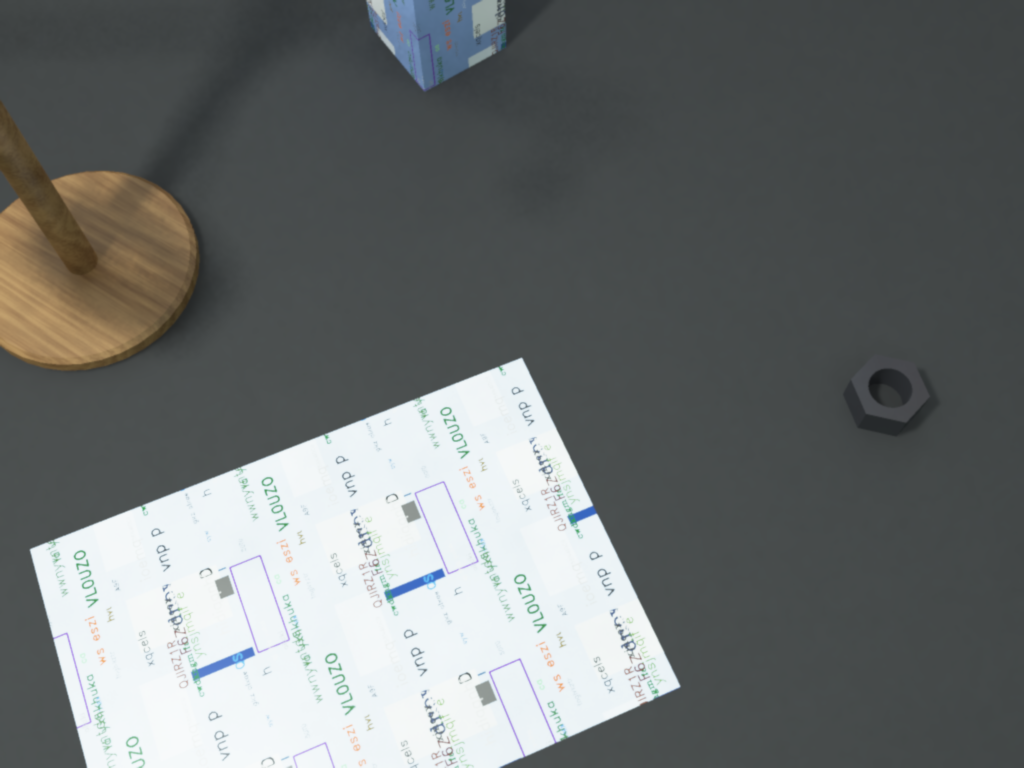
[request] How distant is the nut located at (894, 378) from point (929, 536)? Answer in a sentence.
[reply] The Euclidean distance from point (929, 536) to the nut located at (894, 378) measures 93 millimeters.
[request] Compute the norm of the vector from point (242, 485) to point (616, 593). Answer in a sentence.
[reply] In the real scene, point (242, 485) and point (616, 593) are separated by 219 millimeters, point to point.
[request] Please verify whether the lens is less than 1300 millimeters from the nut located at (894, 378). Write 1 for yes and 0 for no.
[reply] 1
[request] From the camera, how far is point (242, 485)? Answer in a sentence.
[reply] The camera's distance to point (242, 485) comes out to 686 millimeters.
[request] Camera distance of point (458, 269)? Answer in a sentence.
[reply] The camera's distance to point (458, 269) comes out to 745 millimeters.
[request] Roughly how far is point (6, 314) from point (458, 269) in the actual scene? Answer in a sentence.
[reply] From point (6, 314) to point (458, 269) it is 271 millimeters.
